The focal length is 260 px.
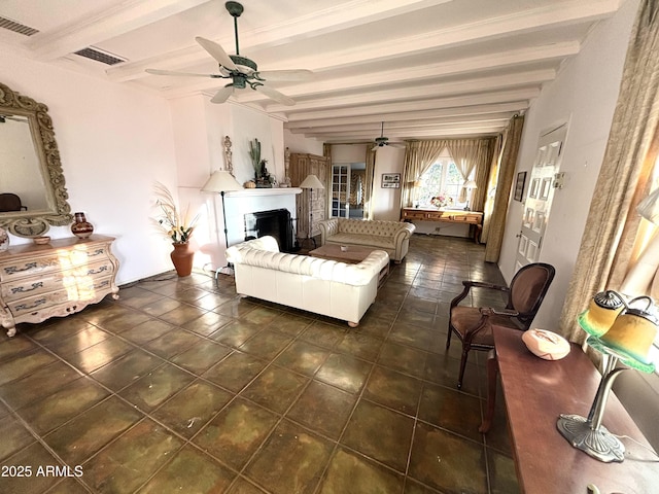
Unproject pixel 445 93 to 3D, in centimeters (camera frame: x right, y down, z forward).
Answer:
(148, -197, 334)

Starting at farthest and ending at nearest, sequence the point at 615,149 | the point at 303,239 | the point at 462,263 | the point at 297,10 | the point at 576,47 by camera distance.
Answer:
the point at 303,239 → the point at 462,263 → the point at 576,47 → the point at 297,10 → the point at 615,149

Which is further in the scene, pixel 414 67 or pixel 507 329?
pixel 414 67

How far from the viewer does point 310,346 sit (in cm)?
252

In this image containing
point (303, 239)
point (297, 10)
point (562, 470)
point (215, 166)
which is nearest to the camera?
point (562, 470)

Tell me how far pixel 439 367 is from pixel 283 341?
57.0 inches

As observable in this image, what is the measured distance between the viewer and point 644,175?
1.28 meters

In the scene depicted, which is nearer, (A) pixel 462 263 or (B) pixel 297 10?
(B) pixel 297 10

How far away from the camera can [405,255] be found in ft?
17.7

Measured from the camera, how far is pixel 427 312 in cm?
321

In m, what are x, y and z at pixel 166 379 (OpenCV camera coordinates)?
(-1.31, 1.06, 2.09)

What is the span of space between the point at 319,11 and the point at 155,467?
3195 mm

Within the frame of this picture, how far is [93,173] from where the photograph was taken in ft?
11.1

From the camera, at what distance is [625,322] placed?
0.81m

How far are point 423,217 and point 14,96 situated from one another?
740cm

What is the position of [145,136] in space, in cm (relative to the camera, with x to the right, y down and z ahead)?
(-273, -164, 388)

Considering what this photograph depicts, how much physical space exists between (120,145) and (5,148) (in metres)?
1.09

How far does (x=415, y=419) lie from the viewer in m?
1.77

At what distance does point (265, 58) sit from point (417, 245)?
5.12 m

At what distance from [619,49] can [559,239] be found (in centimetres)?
142

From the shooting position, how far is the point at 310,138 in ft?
24.5

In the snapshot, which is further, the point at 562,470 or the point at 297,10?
the point at 297,10

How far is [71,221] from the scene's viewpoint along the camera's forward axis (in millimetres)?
3215
